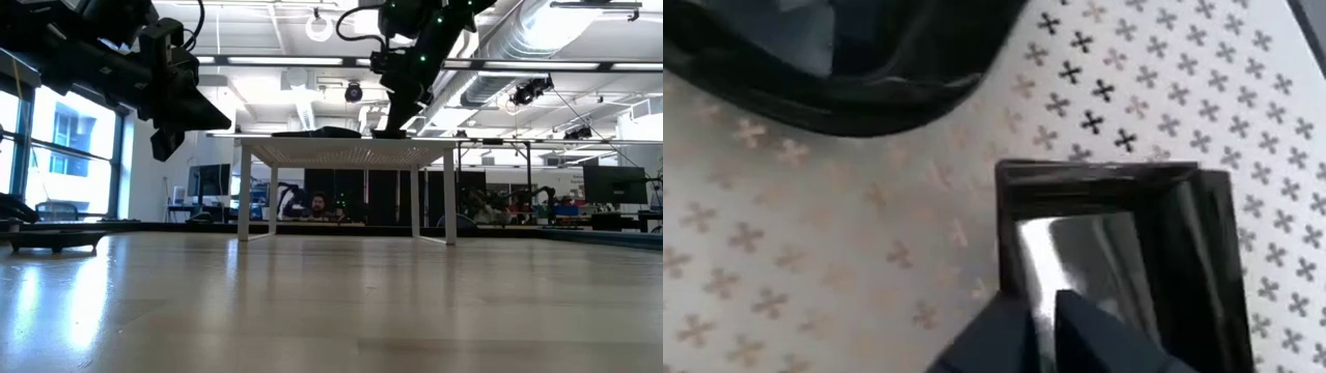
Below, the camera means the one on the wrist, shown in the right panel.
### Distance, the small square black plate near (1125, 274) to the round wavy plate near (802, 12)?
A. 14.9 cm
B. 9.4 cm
B

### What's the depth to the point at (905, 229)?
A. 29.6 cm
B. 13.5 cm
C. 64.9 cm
B

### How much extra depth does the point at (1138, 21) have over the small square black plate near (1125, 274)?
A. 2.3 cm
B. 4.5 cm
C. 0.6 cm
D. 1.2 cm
B

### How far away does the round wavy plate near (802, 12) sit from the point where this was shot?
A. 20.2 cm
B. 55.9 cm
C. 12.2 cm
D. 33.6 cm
C

